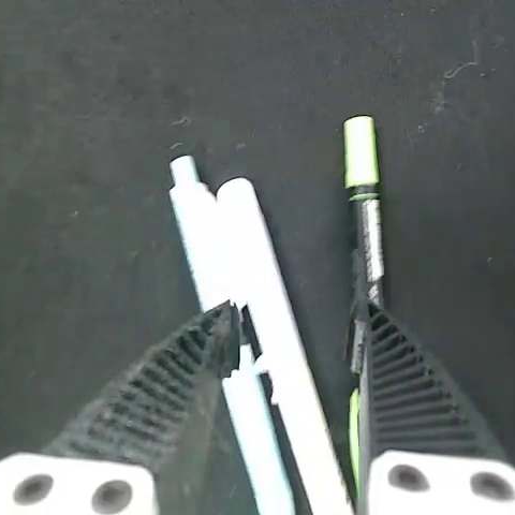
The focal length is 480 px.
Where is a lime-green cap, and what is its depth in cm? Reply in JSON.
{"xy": [358, 129], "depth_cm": 18.4}
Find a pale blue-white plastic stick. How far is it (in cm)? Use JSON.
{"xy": [203, 231], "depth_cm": 17.9}
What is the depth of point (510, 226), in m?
0.190
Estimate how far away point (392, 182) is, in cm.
18.9
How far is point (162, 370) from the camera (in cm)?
10.1
